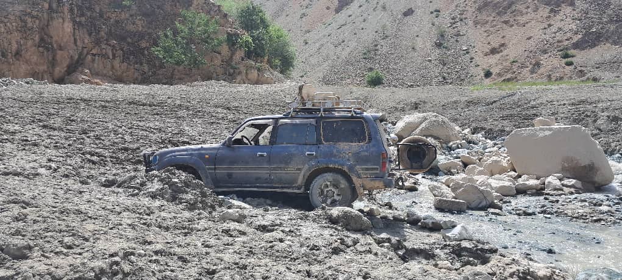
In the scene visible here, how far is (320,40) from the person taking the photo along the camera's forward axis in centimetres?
7762

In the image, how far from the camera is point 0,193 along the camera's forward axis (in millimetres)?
7141

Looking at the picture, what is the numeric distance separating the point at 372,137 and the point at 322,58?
62.4 meters

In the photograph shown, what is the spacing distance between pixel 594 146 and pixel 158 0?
1415 inches

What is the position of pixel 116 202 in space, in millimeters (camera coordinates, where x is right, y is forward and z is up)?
(-2768, 7531, -895)

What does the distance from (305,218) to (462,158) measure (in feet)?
28.9

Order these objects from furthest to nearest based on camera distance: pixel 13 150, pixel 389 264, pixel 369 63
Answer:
1. pixel 369 63
2. pixel 13 150
3. pixel 389 264

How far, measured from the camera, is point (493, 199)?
35.2 feet

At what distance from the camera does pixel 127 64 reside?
37.8m

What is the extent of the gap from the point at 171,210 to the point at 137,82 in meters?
32.5

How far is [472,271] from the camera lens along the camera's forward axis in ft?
19.3

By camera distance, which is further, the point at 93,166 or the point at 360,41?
the point at 360,41

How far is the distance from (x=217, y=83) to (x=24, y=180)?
2341 cm

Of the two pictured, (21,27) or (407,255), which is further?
(21,27)

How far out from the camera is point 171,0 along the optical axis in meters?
41.4

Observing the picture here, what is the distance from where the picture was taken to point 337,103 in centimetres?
956

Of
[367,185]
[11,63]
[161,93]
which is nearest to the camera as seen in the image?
[367,185]

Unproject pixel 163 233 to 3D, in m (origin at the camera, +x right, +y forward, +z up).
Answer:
(-1.80, 6.44, -1.14)

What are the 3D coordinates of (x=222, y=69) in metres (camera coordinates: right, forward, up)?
(-6.65, 39.62, 5.30)

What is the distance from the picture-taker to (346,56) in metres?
67.2

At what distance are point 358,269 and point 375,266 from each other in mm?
258

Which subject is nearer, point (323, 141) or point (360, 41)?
point (323, 141)

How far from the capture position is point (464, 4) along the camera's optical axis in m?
73.6
